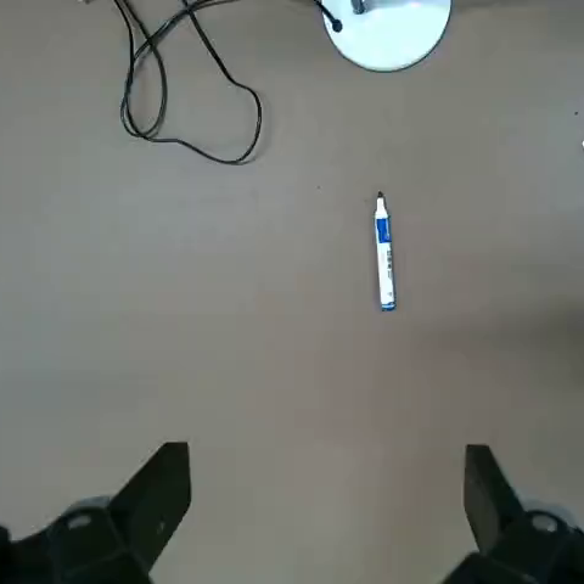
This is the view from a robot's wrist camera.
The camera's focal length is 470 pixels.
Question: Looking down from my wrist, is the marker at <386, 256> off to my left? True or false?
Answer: False.

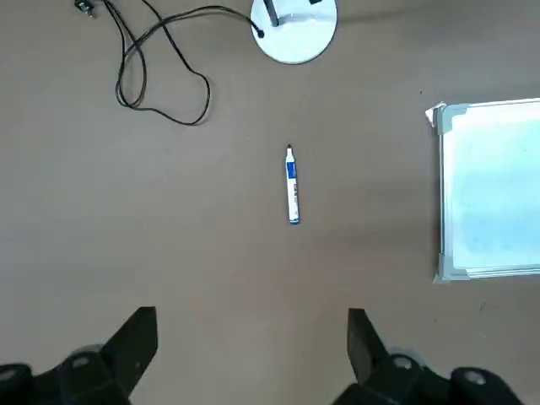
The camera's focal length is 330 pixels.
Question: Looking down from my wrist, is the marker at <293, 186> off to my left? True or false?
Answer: False.

